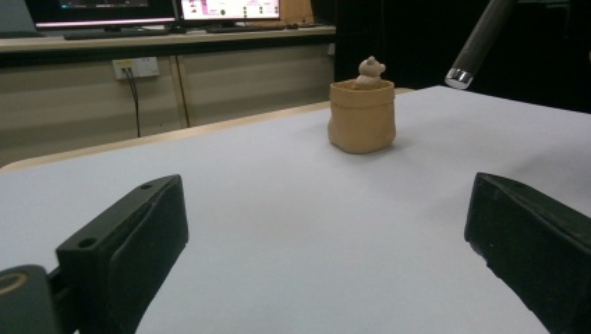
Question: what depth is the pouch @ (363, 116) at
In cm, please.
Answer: 34.4 cm.

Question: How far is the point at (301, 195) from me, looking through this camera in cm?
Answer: It's roughly 29.0 cm from the lens.

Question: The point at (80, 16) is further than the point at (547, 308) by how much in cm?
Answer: The point at (80, 16) is 134.5 cm farther back.

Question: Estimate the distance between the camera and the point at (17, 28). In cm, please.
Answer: About 140.8 cm.

